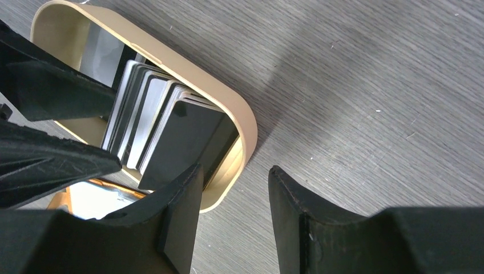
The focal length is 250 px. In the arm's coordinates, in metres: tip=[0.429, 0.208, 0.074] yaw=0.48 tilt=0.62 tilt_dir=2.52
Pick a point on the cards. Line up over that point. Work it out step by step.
Cards: at (166, 123)
Going straight down, the gripper lands at: (241, 159)
Gap right in the picture ≈ -0.053 m
Gap up in the picture ≈ 0.022 m
Picture right, in the arm's axes = (cos(yaw), sin(yaw)) = (cos(0.48), sin(0.48)) = (0.887, 0.462)
Picture up, in the arm's axes = (-sin(yaw), cos(yaw)) = (-0.462, 0.887)
Move = gap right × picture right + gap up × picture up = -0.053 × (0.887, 0.462) + 0.022 × (-0.462, 0.887) = (-0.057, -0.005) m
New position = tip + move = (0.429, 0.208) + (-0.057, -0.005) = (0.372, 0.203) m
Distance to move = √((-0.057)² + (-0.005)²) = 0.057 m
Lined up to begin with (within 0.02 m)? 0.057 ≥ 0.02, so no
